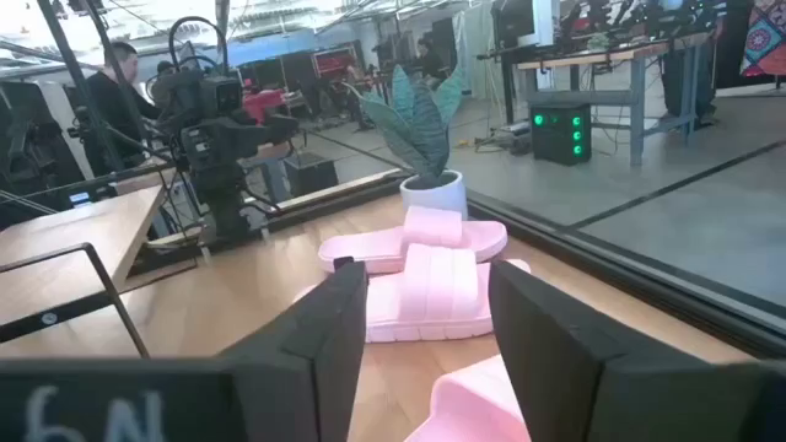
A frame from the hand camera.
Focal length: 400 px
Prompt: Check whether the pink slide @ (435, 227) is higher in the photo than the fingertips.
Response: Yes.

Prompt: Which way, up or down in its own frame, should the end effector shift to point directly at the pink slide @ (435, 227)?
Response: Down.

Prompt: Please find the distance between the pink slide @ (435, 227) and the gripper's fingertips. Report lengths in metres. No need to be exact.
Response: 0.38 meters.

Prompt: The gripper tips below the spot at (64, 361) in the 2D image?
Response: No.

